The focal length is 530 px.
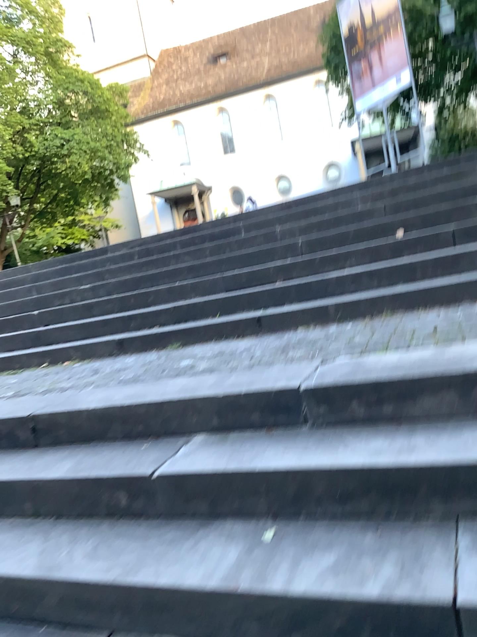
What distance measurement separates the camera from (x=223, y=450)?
1791 millimetres

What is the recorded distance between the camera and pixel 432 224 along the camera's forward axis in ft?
12.9

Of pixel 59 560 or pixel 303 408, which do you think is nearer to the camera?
pixel 59 560

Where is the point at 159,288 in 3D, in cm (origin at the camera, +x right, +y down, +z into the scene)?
(-69, -20, 466)

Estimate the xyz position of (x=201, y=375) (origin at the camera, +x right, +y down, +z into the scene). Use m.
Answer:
(-0.17, 0.30, 2.46)

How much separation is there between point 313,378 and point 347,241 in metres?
2.51

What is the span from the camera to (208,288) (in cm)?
430

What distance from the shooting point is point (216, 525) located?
1559 mm

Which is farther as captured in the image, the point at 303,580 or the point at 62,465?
the point at 62,465

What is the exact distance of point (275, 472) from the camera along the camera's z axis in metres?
1.54

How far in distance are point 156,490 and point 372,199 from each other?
3.80 metres

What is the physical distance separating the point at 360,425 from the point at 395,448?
0.18m

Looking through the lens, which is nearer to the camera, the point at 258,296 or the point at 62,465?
the point at 62,465

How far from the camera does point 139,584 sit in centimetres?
132

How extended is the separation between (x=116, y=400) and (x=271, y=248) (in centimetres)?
269

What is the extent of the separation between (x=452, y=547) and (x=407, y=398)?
19.3 inches

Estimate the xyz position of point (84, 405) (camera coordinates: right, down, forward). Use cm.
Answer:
(-65, 40, 227)

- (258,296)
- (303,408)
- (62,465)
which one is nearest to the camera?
(303,408)

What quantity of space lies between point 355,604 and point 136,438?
114cm

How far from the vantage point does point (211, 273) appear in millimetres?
4535

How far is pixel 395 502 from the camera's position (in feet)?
4.47

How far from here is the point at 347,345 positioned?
2.63 meters

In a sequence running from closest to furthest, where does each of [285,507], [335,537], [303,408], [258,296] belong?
[335,537]
[285,507]
[303,408]
[258,296]
